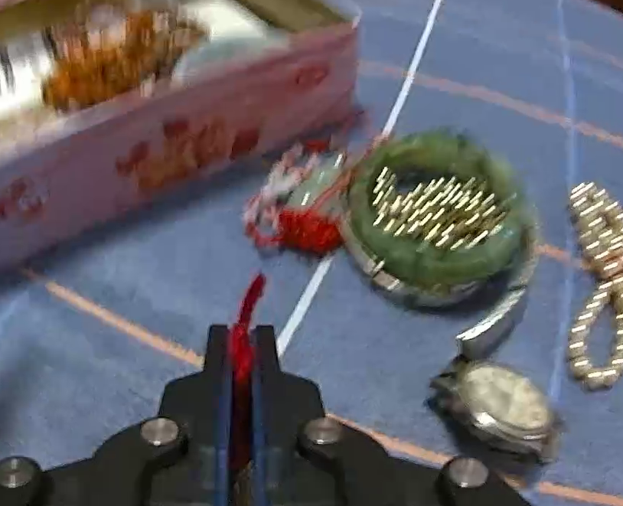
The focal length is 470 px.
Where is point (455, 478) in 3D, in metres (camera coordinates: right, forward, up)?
(0.025, 0.068, -0.037)

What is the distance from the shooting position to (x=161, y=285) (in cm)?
15.8

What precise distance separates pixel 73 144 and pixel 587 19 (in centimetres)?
35.6

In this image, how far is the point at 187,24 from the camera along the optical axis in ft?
0.798

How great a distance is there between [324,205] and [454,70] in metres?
0.125

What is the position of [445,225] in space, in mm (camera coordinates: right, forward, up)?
(46, 155, 9)

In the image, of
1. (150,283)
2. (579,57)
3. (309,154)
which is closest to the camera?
(150,283)

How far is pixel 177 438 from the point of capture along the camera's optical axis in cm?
7.5

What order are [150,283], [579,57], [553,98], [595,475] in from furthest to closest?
[579,57]
[553,98]
[150,283]
[595,475]

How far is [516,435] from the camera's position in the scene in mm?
116

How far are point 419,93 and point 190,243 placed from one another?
13.8 centimetres

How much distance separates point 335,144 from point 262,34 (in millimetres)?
94

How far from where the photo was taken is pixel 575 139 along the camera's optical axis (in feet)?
0.684

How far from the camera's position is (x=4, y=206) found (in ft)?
0.430

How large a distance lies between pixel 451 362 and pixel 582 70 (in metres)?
0.218

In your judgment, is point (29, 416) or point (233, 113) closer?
point (29, 416)

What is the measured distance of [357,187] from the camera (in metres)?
0.171

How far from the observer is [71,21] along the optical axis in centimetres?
22.9

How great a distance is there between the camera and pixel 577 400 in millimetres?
135

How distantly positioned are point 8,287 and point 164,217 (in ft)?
0.222

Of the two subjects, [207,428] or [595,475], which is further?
[595,475]

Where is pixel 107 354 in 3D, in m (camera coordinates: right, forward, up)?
(-0.065, 0.140, -0.034)

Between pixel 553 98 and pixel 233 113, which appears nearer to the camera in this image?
pixel 233 113
